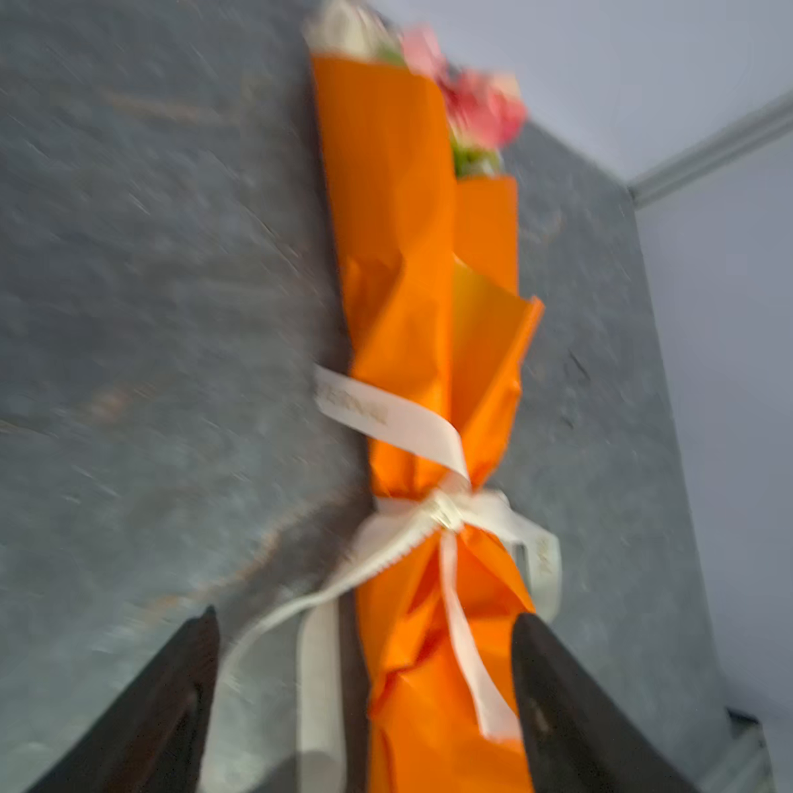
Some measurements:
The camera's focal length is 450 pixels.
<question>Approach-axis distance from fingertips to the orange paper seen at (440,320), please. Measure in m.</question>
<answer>0.191 m</answer>
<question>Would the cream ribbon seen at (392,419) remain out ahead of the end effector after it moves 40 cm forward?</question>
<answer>no</answer>
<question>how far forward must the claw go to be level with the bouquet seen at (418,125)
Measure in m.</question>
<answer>0.225 m</answer>
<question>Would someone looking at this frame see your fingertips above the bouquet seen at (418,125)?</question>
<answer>no</answer>
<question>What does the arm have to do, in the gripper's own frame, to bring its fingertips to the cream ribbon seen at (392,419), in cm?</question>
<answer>2.6 cm right, 4.5 cm down, 16.6 cm forward</answer>
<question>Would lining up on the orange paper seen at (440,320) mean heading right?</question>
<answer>yes</answer>
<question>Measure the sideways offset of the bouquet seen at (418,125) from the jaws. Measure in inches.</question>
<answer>1.6 in right</answer>
